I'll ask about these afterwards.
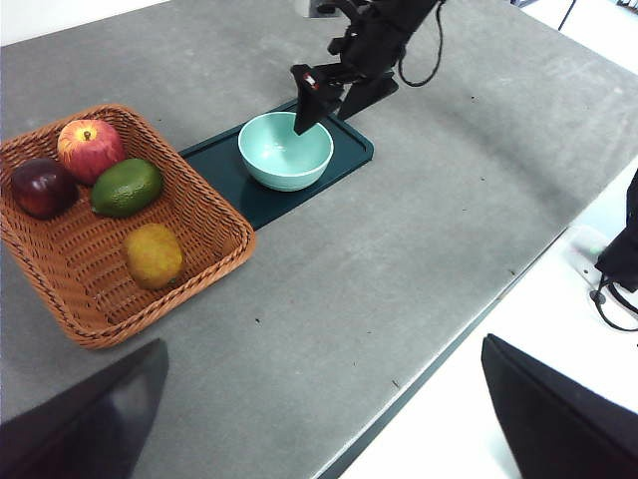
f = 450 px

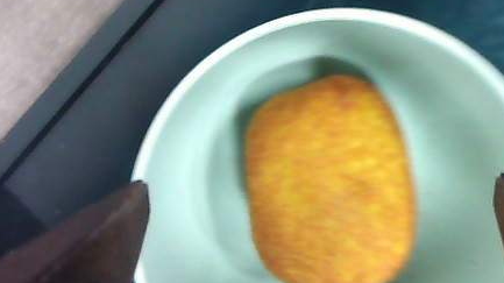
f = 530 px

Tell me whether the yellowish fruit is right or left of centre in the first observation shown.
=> left
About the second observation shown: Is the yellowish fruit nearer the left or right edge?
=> right
